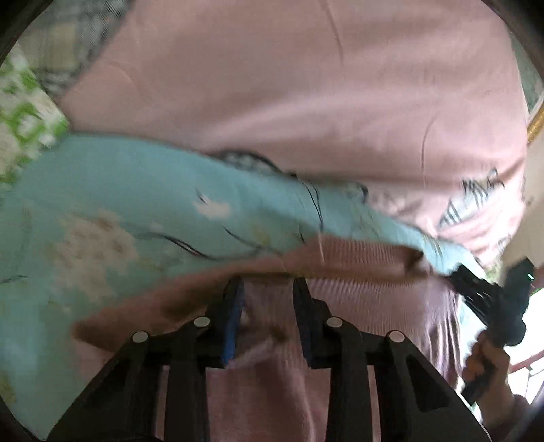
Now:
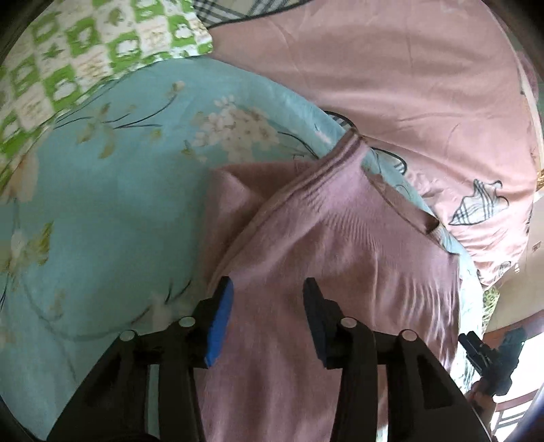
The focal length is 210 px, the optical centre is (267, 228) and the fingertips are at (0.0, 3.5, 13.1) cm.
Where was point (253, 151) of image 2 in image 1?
[110, 283]
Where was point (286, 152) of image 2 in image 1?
[149, 267]
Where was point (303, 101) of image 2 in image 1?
[177, 155]
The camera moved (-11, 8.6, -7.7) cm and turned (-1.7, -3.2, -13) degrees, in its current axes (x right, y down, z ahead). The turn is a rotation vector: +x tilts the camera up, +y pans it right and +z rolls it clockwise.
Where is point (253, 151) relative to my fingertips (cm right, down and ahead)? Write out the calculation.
In image 1: (110, 283)
Lens distortion: too large to triangulate
Estimated depth ≈ 19.1 cm
Right of the camera ≈ -1.4 cm
Down from the camera ≈ -7.4 cm
From the fingertips = (right, down, depth) - fingertips = (-1.4, -7.4, 19.1) - (0.0, 3.5, 13.1) = (-1.4, -10.9, 6.0) cm
If I closed now, would that point be between the fingertips? no
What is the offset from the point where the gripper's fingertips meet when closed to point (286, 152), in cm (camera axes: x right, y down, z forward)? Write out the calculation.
In image 1: (149, 267)
Lens distortion: too large to triangulate
Estimated depth ≈ 20.6 cm
Right of the camera ≈ 1.9 cm
Down from the camera ≈ -7.9 cm
From the fingertips = (right, down, depth) - fingertips = (1.9, -7.9, 20.6) - (0.0, 3.5, 13.1) = (1.9, -11.4, 7.5) cm
If I closed now, would that point be between the fingertips? no
